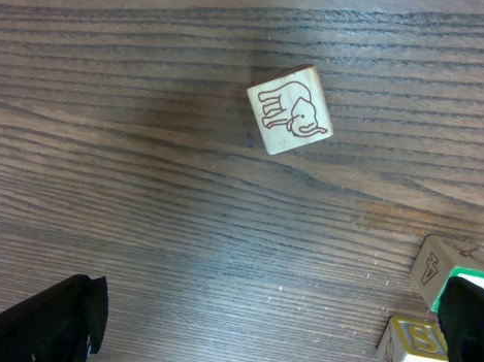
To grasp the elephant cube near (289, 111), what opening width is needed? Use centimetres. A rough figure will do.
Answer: 3
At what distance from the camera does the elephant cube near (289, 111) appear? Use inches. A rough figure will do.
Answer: 5
